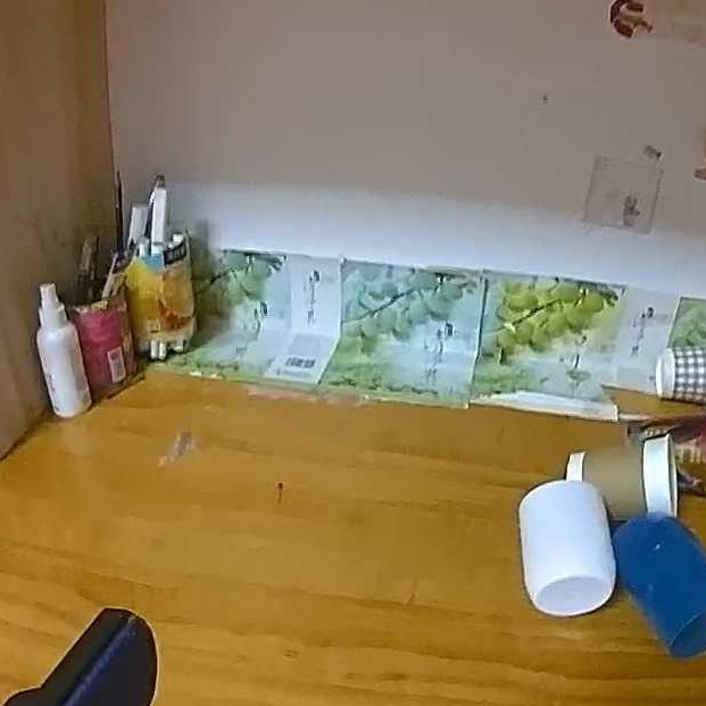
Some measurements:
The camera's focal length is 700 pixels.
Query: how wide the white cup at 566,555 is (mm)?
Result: 63 mm.
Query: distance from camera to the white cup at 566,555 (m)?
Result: 0.47 m.
